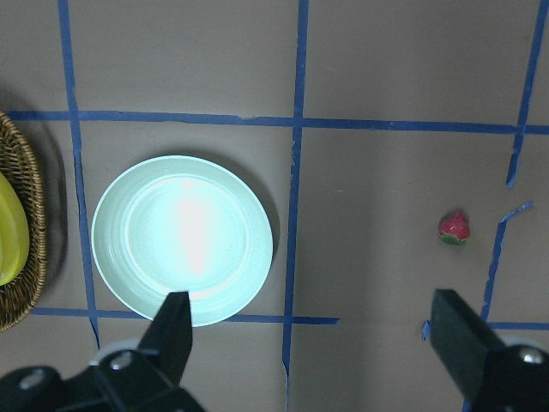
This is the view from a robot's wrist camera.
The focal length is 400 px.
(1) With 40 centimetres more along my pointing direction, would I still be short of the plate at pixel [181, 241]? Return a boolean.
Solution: False
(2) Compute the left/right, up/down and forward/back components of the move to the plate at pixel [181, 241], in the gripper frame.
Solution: In gripper coordinates, the offset from the fingertips to the plate at pixel [181, 241] is 13.1 centimetres to the left, 6.5 centimetres down and 28.7 centimetres forward.
